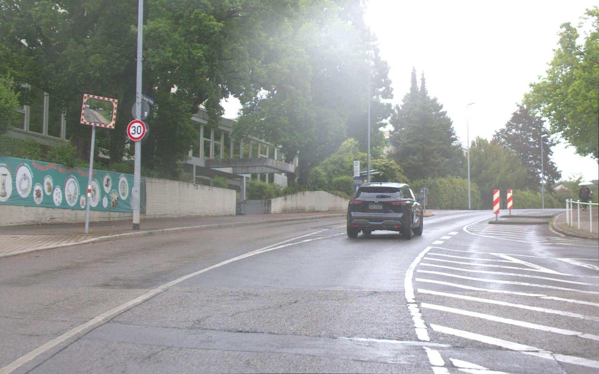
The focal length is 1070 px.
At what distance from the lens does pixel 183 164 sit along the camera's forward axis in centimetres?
4777

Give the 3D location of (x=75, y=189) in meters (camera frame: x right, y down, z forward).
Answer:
(-7.31, 0.21, 35.24)

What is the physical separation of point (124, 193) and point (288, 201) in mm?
20698

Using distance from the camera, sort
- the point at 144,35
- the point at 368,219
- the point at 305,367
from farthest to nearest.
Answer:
1. the point at 144,35
2. the point at 368,219
3. the point at 305,367

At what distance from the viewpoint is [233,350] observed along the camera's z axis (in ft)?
30.2

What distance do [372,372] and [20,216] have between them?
83.0ft

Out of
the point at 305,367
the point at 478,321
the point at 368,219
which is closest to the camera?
the point at 305,367

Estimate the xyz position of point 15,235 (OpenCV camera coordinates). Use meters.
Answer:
(-6.75, 1.24, 25.62)

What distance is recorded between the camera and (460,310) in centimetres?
1212

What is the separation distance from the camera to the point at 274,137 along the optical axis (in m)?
69.7

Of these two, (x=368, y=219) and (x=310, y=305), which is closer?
(x=310, y=305)

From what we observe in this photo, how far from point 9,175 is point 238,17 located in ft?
44.6

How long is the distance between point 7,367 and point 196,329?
260cm

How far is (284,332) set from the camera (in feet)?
34.4

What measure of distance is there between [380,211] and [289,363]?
68.3ft

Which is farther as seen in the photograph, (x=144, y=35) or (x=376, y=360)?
(x=144, y=35)

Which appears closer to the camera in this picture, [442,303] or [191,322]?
[191,322]

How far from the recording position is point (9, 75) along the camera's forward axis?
34819 mm

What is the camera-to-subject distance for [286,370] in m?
8.22

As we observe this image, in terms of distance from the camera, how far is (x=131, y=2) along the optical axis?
36.3 meters

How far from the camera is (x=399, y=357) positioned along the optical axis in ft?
29.3

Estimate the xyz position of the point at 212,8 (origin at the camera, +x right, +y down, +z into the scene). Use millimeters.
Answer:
(-2692, -5544, 34069)

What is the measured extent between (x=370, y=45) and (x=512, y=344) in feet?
178
